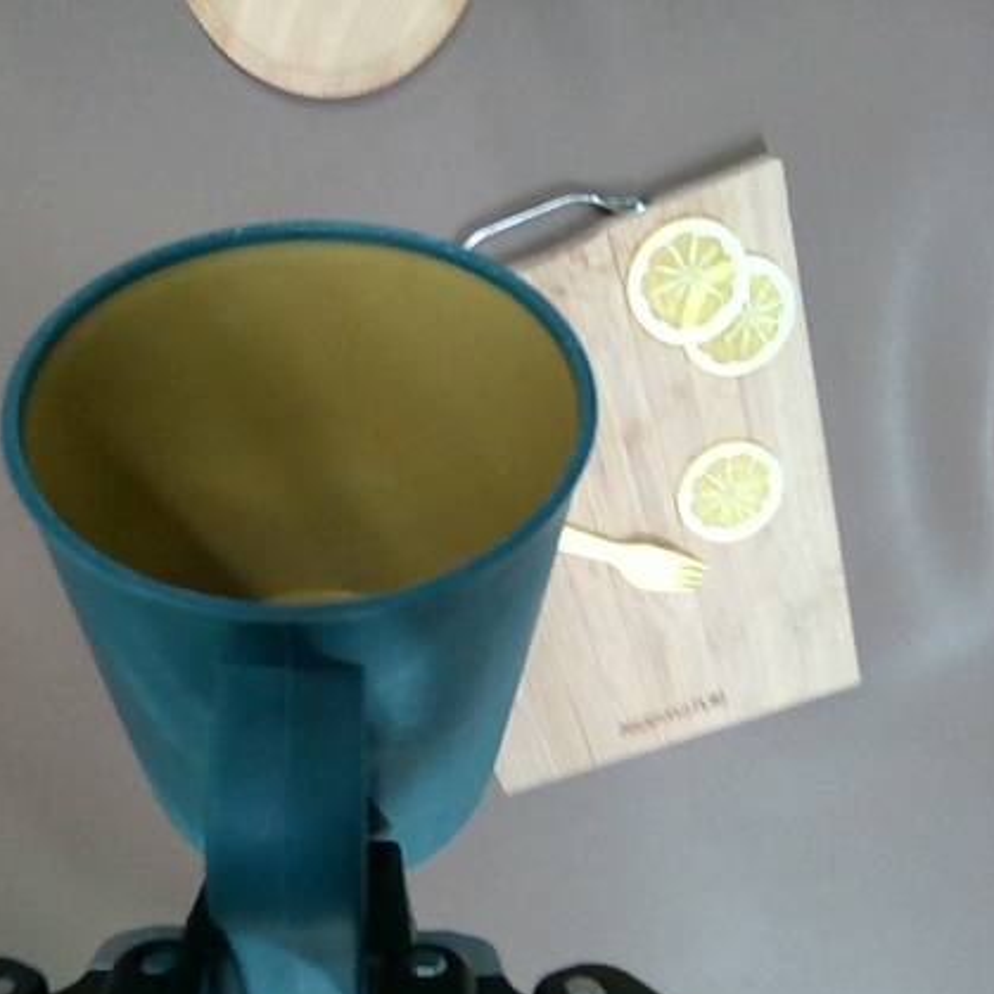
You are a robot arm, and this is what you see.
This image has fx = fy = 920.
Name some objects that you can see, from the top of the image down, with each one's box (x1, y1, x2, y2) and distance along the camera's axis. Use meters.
- wooden cutting board: [498, 157, 859, 792]; 0.570 m
- lemon slice: [626, 216, 750, 346]; 0.447 m
- lemon slice: [683, 256, 797, 377]; 0.461 m
- lemon slice: [676, 441, 783, 543]; 0.508 m

